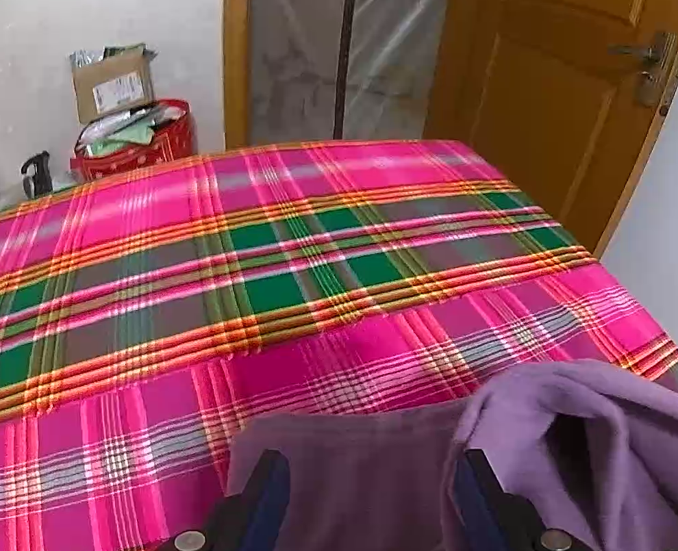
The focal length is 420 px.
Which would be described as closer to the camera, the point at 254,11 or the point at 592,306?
the point at 592,306

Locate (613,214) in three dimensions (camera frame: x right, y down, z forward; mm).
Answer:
(607, -163, 800)

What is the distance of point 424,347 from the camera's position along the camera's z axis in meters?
0.265

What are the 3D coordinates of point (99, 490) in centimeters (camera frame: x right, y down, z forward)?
(-13.1, 10.6, 17.7)

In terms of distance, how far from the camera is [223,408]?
22.2 cm

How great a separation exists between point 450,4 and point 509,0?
38.2 cm

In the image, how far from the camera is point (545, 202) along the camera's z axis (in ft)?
3.406

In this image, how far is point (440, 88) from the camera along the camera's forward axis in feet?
5.068

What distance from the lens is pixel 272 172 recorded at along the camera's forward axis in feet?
1.443

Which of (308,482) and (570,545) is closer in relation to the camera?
(570,545)

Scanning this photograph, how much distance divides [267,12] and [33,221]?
3.834 ft

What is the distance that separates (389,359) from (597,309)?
0.647 ft

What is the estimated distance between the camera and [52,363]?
23.6cm

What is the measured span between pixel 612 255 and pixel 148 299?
1.263m

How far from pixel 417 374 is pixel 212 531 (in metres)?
0.192

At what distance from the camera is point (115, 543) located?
0.156 m

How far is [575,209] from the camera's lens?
3.031 ft

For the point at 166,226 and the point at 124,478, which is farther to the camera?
the point at 166,226

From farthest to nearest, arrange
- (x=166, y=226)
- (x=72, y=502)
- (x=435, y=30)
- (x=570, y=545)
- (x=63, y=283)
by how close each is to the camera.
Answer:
1. (x=435, y=30)
2. (x=166, y=226)
3. (x=63, y=283)
4. (x=72, y=502)
5. (x=570, y=545)

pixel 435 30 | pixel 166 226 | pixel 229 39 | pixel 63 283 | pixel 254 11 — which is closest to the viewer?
pixel 63 283

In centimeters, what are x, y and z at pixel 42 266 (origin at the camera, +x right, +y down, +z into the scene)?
(-26.7, -2.1, 31.4)

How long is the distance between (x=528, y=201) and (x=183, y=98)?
996 millimetres

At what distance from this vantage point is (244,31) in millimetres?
1002
